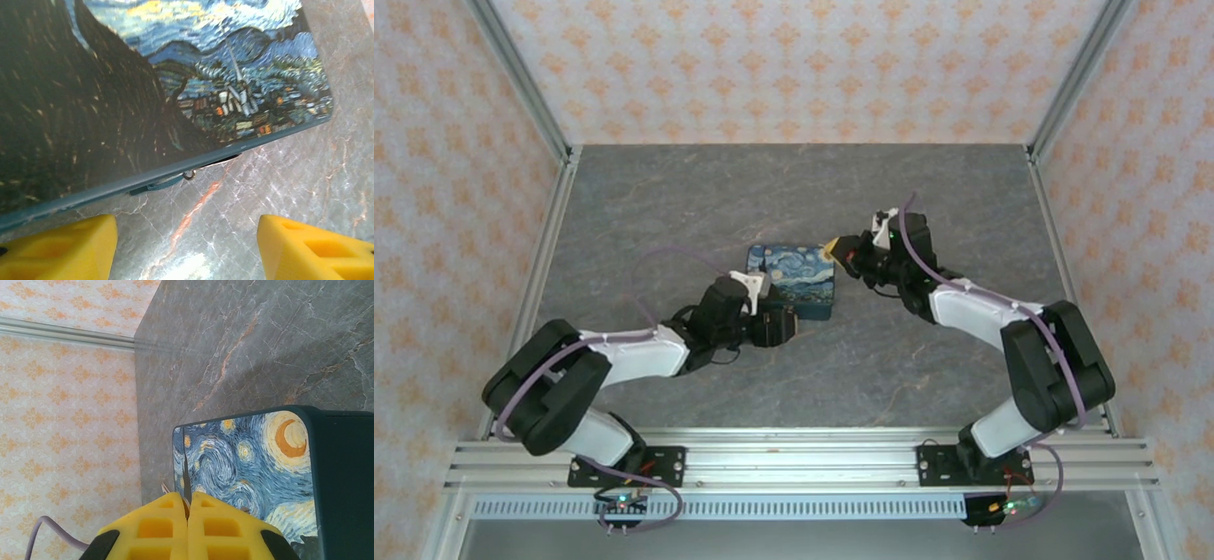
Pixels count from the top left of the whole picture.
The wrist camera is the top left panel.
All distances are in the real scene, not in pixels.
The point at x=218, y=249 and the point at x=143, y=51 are 5.3 inches apart.
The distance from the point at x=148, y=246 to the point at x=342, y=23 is 18.3 inches.
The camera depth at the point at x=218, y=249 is 6.0 inches.
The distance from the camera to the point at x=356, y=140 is 12.2 inches.
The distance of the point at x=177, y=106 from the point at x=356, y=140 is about 13.4 inches.
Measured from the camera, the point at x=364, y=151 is 12.4 inches away.
